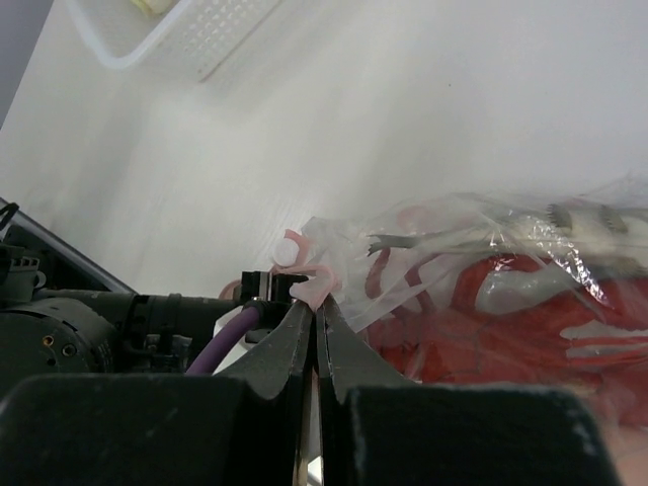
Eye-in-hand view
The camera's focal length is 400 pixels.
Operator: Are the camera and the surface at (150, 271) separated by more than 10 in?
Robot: Yes
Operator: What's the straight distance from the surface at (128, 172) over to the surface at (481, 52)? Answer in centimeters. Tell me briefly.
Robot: Measured point to point, the surface at (128, 172) and the surface at (481, 52) are 40.1 cm apart.
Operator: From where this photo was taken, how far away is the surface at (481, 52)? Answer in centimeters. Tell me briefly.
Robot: The distance from the camera to the surface at (481, 52) is 32.9 cm.
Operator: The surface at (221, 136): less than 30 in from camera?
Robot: Yes
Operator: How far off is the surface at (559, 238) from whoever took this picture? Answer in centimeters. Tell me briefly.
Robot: The depth of the surface at (559, 238) is 28.6 cm.
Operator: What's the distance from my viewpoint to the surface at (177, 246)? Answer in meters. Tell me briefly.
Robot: The camera is separated from the surface at (177, 246) by 0.429 m.
